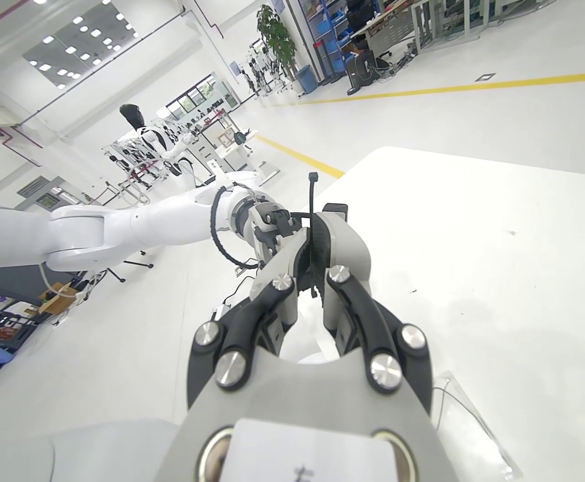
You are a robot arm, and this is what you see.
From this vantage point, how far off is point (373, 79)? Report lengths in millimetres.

3411

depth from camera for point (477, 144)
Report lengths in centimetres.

150.1

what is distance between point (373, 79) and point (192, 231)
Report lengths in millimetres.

4123

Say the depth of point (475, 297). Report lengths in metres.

0.339

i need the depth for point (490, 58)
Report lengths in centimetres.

214.8

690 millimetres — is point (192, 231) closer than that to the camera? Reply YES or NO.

YES

